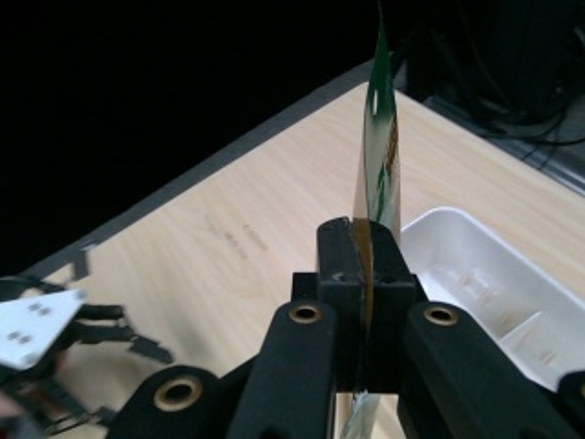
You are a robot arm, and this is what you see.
Question: How far is point x=492, y=42 from me, looking through this camera? Reply in plain English.
Answer: It's about 124.9 cm away.

Question: Which one's nearer, point x=74, y=331 or point x=286, y=324? Reply in plain English.
Answer: That's point x=286, y=324.

Question: Between point x=425, y=103 and point x=236, y=209, what's the distance? Reply in plain English.
Answer: Roughly 122.1 cm in a straight line.

Question: I wonder if point x=295, y=246 is further away from the camera than point x=425, y=103. Answer yes or no.
Answer: No.

Question: Any idea how far point x=286, y=324 is from point x=492, y=42? Reply in plain English.
Answer: 147.0 cm

Question: How far does the camera sit from point x=236, y=209? Reply in plain English.
Answer: Close to 52.1 cm.

Question: Tell me the distance from the camera to point x=297, y=176. Reply in plain English.
Answer: 53.4 cm.

